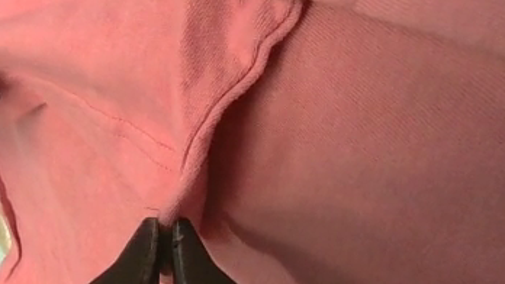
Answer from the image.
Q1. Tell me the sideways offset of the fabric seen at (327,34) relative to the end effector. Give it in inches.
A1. right by 1.3 inches

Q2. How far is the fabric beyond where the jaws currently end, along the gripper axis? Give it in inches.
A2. 0.5 inches

